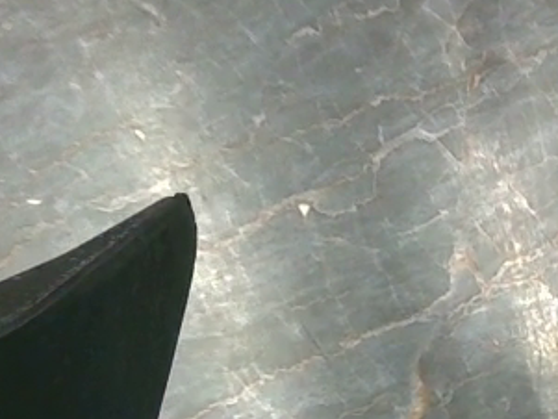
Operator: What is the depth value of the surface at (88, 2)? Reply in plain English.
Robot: About 32.1 centimetres.
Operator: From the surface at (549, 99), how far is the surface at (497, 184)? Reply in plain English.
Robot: I get 4.4 centimetres.
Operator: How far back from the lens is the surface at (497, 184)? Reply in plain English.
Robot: The depth is 31.1 centimetres.
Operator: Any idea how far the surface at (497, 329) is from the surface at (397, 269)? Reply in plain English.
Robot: Estimated: 5.5 centimetres.
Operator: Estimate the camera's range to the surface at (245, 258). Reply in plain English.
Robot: Close to 34.2 centimetres.
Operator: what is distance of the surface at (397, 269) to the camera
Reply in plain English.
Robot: Maybe 33.1 centimetres.
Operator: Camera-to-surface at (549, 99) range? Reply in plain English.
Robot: 29.7 centimetres or so.
